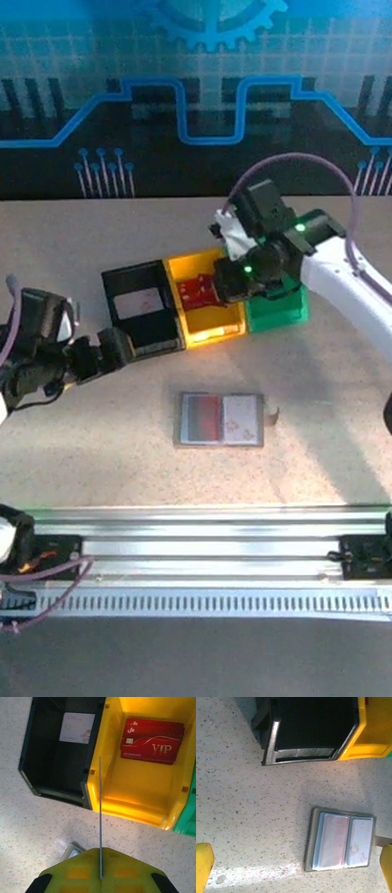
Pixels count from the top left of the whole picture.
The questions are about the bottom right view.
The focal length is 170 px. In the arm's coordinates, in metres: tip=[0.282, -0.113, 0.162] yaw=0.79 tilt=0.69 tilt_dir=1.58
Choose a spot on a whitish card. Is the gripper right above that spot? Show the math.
Whitish card: at (358, 840)
Where the gripper would land: (239, 816)
Error right in the image ≈ 0.213 m
Error up in the image ≈ -0.059 m
Image right, in the arm's axes = (cos(yaw), sin(yaw)) = (cos(0.79), sin(0.79)) = (0.704, 0.710)
Image up, in the arm's axes = (-sin(yaw), cos(yaw)) = (-0.710, 0.704)
Move = error right × image right + error up × image up = 0.213 × (0.704, 0.710) + (-0.059) × (-0.710, 0.704) = (0.192, 0.110) m
Goal = tip + move = (0.282, -0.113) + (0.192, 0.110) = (0.474, -0.003) m
Distance to move = √(0.192² + 0.110²) = 0.221 m
Lined up (within 0.02 m)? 0.221 ≥ 0.02, so no
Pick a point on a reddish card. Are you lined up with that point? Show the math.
Reddish card: at (332, 839)
Where the gripper would land: (239, 816)
Error right in the image ≈ 0.150 m
Error up in the image ≈ -0.047 m
Image right, in the arm's axes = (cos(yaw), sin(yaw)) = (cos(0.79), sin(0.79)) = (0.704, 0.710)
Image up, in the arm's axes = (-sin(yaw), cos(yaw)) = (-0.710, 0.704)
Move = error right × image right + error up × image up = 0.150 × (0.704, 0.710) + (-0.047) × (-0.710, 0.704) = (0.139, 0.073) m
Goal = tip + move = (0.282, -0.113) + (0.139, 0.073) = (0.421, -0.040) m
Distance to move = √(0.139² + 0.073²) = 0.157 m
Lined up (within 0.02 m)? 0.157 ≥ 0.02, so no
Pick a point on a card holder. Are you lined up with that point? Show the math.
Card holder: at (341, 844)
Where the gripper would land: (239, 816)
Error right in the image ≈ 0.169 m
Error up in the image ≈ -0.059 m
Image right, in the arm's axes = (cos(yaw), sin(yaw)) = (cos(0.79), sin(0.79)) = (0.704, 0.710)
Image up, in the arm's axes = (-sin(yaw), cos(yaw)) = (-0.710, 0.704)
Move = error right × image right + error up × image up = 0.169 × (0.704, 0.710) + (-0.059) × (-0.710, 0.704) = (0.161, 0.078) m
Goal = tip + move = (0.282, -0.113) + (0.161, 0.078) = (0.443, -0.035) m
Distance to move = √(0.161² + 0.078²) = 0.179 m
Lined up (within 0.02 m)? 0.179 ≥ 0.02, so no
